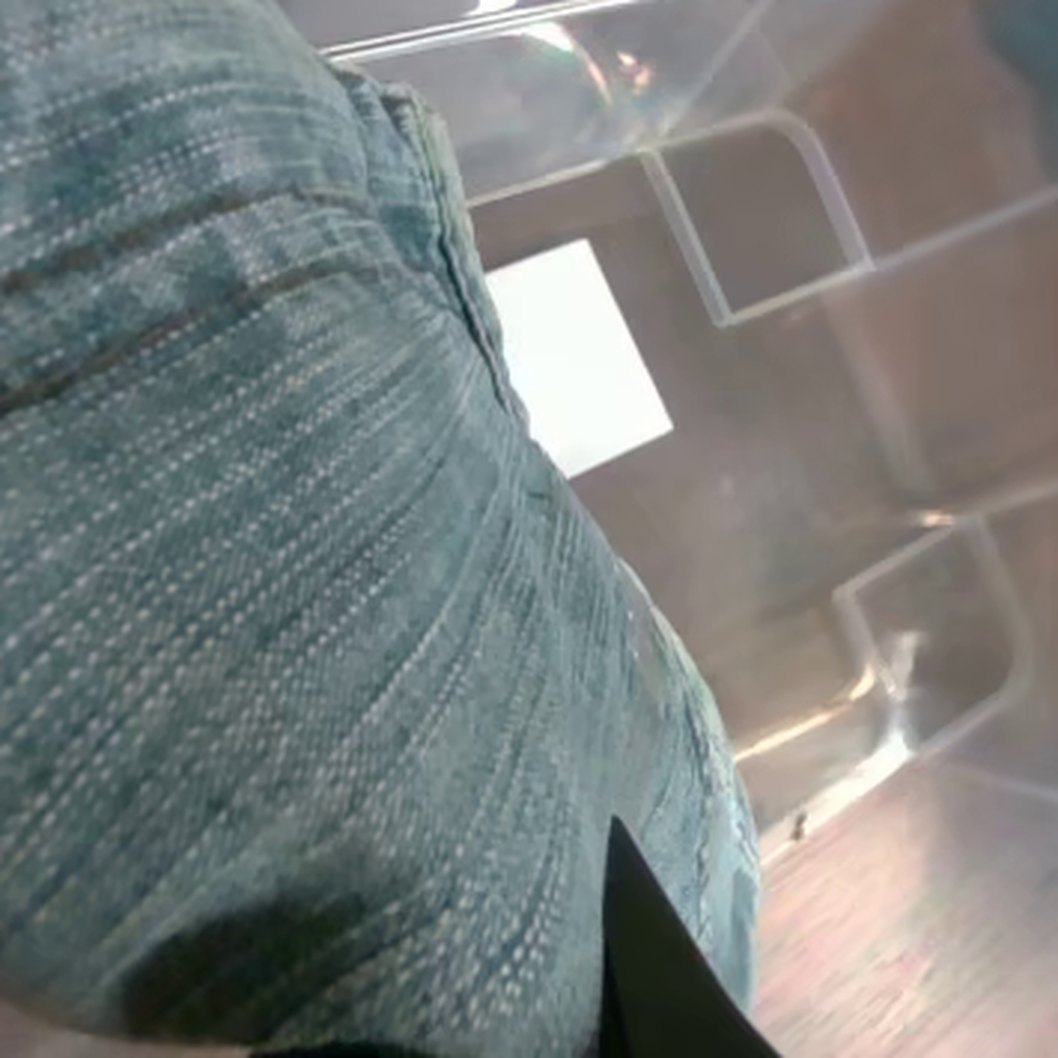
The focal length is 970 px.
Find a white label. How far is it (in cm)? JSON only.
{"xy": [576, 374], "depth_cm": 32.4}
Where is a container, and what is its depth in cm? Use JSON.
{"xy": [1020, 523], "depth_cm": 39.9}
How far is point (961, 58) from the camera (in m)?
0.426
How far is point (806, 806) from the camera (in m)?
0.336
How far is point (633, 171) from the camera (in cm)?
34.8
